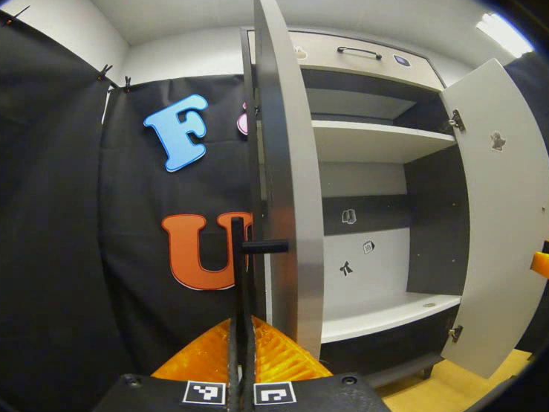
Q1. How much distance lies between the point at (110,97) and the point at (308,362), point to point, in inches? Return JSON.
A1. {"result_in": 44.1}

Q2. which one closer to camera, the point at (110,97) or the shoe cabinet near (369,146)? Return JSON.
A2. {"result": "shoe cabinet near (369,146)"}

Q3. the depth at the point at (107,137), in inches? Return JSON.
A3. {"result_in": 27.7}

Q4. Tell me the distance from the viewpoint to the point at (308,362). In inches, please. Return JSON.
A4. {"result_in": 3.2}

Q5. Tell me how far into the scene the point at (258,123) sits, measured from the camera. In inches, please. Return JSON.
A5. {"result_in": 14.0}

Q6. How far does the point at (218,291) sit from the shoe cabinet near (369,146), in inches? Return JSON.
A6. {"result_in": 27.5}

